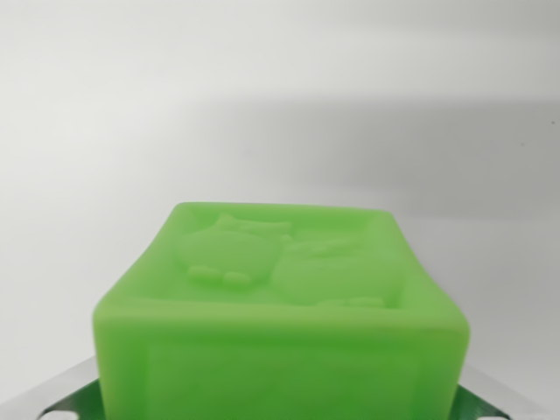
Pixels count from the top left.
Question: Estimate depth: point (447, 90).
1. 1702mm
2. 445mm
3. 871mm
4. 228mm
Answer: 4

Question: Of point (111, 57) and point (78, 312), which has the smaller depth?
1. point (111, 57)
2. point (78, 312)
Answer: 1

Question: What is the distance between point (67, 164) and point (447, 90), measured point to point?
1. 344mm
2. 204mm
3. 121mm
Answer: 2

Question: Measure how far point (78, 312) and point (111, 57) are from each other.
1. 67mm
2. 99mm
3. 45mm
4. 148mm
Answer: 4

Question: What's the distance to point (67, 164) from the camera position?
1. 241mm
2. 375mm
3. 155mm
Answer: 1

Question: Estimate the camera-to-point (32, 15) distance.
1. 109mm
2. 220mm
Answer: 2

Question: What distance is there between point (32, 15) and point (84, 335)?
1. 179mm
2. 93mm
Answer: 1

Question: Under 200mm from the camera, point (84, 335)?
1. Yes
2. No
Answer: 2

